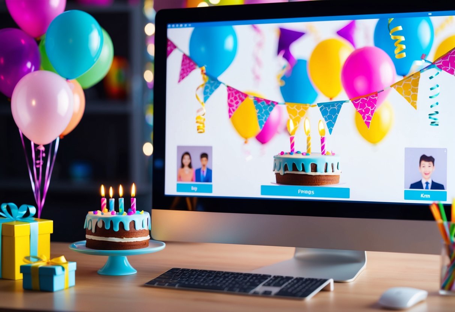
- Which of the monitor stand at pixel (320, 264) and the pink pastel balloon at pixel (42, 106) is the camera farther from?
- The pink pastel balloon
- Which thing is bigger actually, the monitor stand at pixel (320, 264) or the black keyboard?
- The black keyboard
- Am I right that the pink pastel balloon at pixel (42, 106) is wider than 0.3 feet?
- Yes
